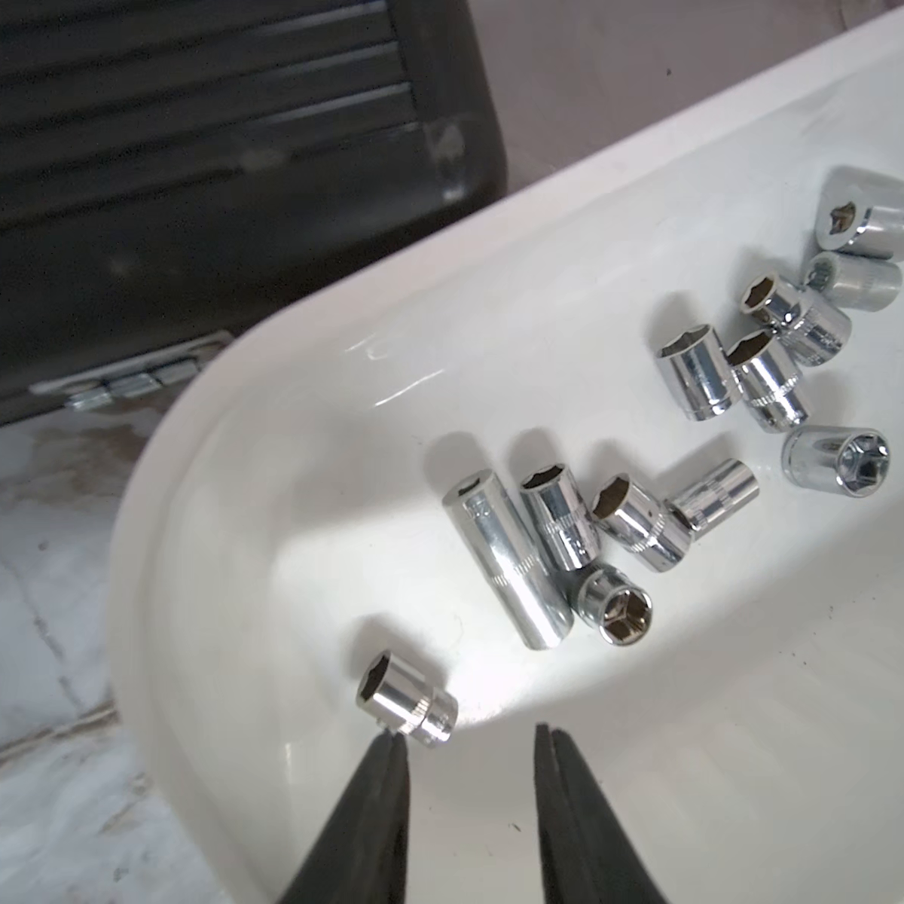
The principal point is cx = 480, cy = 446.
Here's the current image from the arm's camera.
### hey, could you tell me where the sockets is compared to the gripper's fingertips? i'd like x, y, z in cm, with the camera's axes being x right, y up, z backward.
(2.0, 3.7, -4.3)

